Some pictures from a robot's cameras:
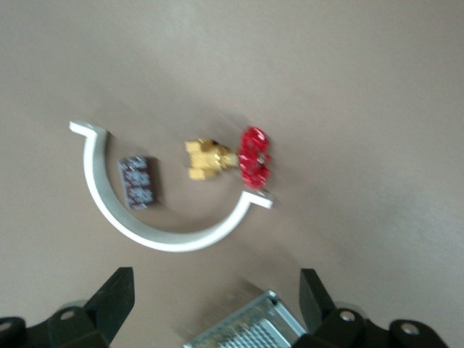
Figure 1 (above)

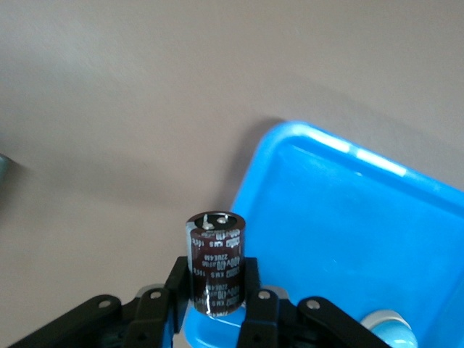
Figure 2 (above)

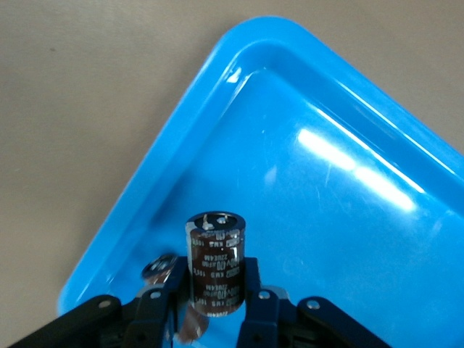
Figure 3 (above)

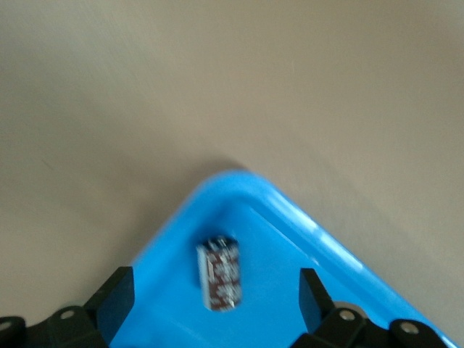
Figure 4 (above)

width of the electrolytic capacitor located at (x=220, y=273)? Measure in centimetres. 2.9 centimetres
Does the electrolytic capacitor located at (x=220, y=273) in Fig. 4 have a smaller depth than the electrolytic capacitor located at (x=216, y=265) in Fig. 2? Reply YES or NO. NO
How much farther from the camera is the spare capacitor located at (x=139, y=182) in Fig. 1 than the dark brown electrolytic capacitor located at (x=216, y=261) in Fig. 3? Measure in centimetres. 12.3 centimetres
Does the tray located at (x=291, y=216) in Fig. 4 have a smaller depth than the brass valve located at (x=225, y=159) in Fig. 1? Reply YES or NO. YES
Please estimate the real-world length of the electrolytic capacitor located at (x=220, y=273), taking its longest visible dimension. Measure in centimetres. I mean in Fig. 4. 5.2 centimetres
